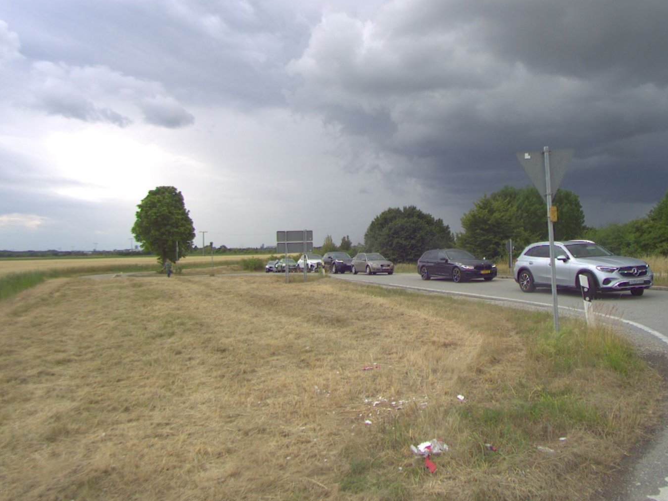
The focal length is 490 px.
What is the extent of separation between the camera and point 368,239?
70.3 metres

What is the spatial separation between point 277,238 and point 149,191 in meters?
25.7

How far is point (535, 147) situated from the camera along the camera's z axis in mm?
6642

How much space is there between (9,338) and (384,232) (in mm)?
52366

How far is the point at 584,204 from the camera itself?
4578cm

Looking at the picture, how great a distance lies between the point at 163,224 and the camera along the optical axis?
4789 centimetres

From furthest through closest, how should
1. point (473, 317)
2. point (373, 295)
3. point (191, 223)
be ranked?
point (191, 223)
point (373, 295)
point (473, 317)

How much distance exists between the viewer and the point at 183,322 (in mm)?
12008

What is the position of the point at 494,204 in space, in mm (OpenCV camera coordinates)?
(14498, -4002, 43504)

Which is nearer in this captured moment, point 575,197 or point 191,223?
point 575,197

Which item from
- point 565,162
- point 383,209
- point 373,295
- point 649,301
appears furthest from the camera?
point 383,209

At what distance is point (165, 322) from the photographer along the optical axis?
12077 mm

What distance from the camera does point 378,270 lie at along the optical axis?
104 feet

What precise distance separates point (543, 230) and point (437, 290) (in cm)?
3228

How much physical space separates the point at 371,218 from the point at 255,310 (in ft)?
191

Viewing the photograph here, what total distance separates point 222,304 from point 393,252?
4448cm

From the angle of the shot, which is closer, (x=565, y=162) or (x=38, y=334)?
(x=565, y=162)

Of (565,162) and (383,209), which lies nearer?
(565,162)

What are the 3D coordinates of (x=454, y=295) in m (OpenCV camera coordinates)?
(3.69, 1.32, 14.96)

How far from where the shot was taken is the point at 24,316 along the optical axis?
14.2 meters

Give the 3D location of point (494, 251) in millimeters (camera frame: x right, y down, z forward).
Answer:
(14181, 148, 42739)

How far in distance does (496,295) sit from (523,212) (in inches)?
1359

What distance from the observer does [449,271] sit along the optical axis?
73.2 ft
